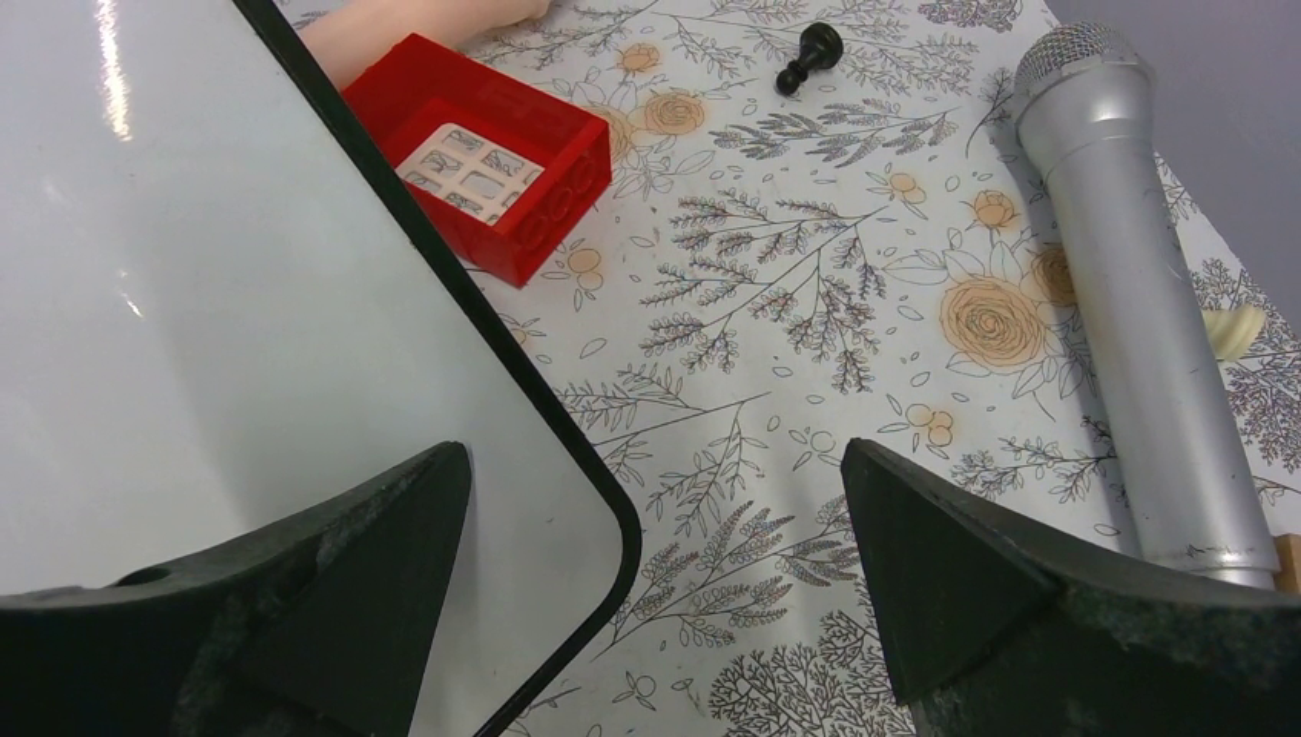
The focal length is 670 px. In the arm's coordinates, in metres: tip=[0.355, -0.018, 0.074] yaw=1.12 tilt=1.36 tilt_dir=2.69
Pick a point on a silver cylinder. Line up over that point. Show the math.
Silver cylinder: pixel (1086, 106)
Where the gripper would land: (653, 535)
Gap right in the image ≈ 0.162 m
Gap up in the image ≈ 0.150 m
Image right, in the arm's axes = (cos(yaw), sin(yaw)) = (cos(1.12), sin(1.12)) = (0.436, 0.900)
Image up, in the arm's axes = (-sin(yaw), cos(yaw)) = (-0.900, 0.436)
Move = gap right × image right + gap up × image up = 0.162 × (0.436, 0.900) + 0.150 × (-0.900, 0.436) = (-0.064, 0.211) m
Goal = tip + move = (0.355, -0.018) + (-0.064, 0.211) = (0.291, 0.193) m
Distance to move = √((-0.064)² + 0.211²) = 0.220 m
Lined up to begin with (within 0.02 m)? 0.220 ≥ 0.02, so no
